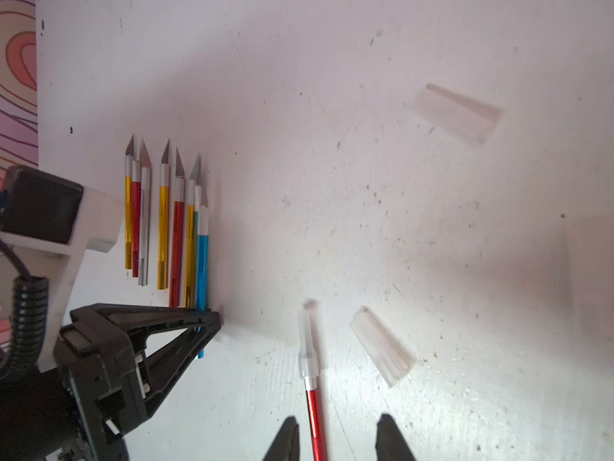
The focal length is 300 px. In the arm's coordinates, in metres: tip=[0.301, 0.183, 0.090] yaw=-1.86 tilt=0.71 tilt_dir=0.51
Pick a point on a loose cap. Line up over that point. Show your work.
Loose cap: pixel (383, 346)
Spot straight below the gripper: (419, 363)
Offset right in the picture ≈ -0.020 m
Offset up in the picture ≈ 0.007 m
Picture right, in the arm's axes = (cos(yaw), sin(yaw)) = (cos(-1.86), sin(-1.86)) = (-0.285, -0.958)
Picture up, in the arm's axes = (-sin(yaw), cos(yaw)) = (0.958, -0.285)
Move = offset right * picture right + offset up * picture up = -0.020 * (-0.285, -0.958) + 0.007 * (0.958, -0.285) = (0.012, 0.017) m
Goal = tip + move = (0.301, 0.183) + (0.012, 0.017) = (0.313, 0.200) m
Distance to move = sqrt(0.012^2 + 0.017^2) = 0.021 m
Lined up to begin with (within 0.02 m)? 0.021 >= 0.02, so no
